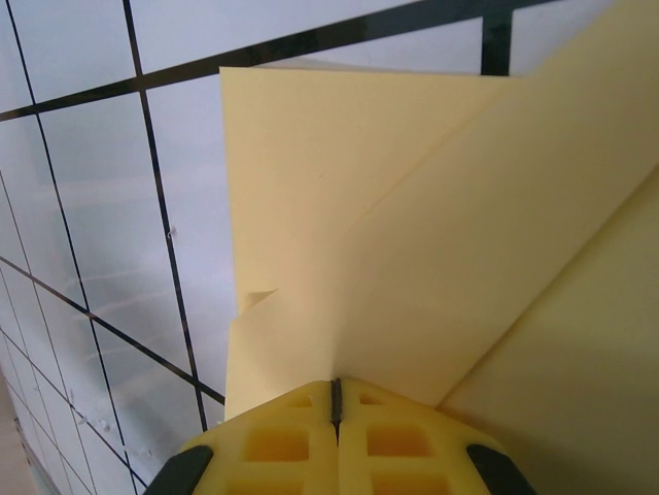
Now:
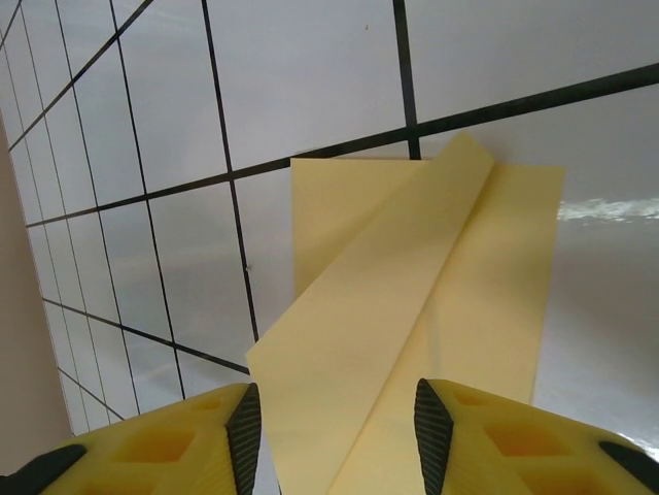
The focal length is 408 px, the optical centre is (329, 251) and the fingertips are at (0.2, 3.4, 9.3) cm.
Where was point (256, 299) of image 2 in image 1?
[184, 280]
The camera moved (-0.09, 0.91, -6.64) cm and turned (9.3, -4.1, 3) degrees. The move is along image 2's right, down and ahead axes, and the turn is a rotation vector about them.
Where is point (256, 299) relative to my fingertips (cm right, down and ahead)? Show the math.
Match in image 1: (184, 280)
Lens distortion: small
With the camera's turn undone = (184, 280) rotated by (-9.3, 4.1, -3) degrees = (216, 353)
Disparity in y = 353 - 299 = 54 px
Pixels from centre = 353 - 251 = 102 px
Depth = (focal length · move down - pixels from centre · move ahead) / disparity = (408 · 0.91 - 102 · (-6.64)) / 54 = (371.28 - (-677.28)) / 54 = 1048.56 / 54 = 19.4 cm
Right of the camera = (x - centre x) · depth / focal length = (256 - 329) · 19.4 / 408 = -3.5 cm
Down from the camera = (y - centre y) · depth / focal length = (299 - 251) · 19.4 / 408 = 2.3 cm
From the fingertips = (right, down, depth) - fingertips = (-3.5, 2.3, 19.4) - (0.2, 3.4, 9.3) = (-3.7, -1.1, 10.1) cm
Is that point where the fingertips would close? no
